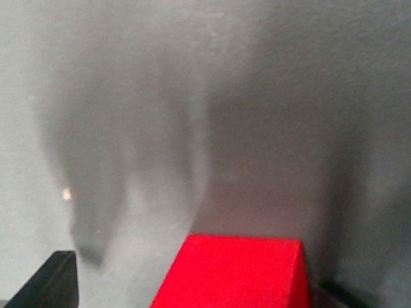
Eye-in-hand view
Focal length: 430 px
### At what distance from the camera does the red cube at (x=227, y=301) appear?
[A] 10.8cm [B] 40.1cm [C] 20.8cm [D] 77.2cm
A

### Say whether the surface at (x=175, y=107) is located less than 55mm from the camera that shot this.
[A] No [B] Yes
A

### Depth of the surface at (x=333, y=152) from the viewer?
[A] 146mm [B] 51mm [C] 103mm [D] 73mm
C

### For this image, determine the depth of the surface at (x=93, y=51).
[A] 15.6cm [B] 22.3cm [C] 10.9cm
C

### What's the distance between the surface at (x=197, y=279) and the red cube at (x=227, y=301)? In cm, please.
1.2cm

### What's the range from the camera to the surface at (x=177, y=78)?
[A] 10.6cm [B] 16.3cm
A

